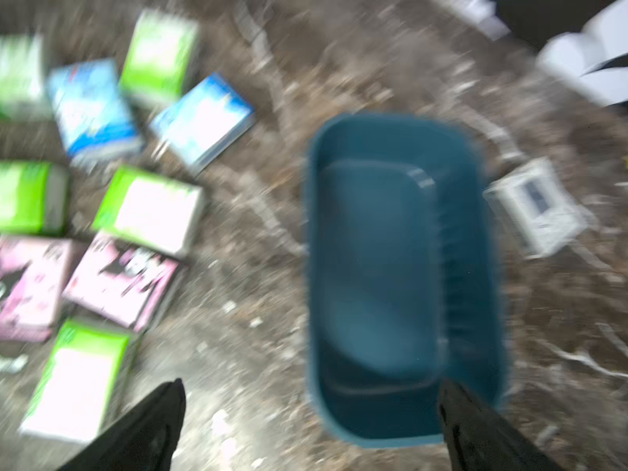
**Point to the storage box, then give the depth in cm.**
(383,265), 27.5 centimeters

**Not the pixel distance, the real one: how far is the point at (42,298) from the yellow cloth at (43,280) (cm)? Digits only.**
Not in frame.

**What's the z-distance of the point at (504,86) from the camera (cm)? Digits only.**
34.6

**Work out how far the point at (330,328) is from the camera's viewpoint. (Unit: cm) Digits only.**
25.4

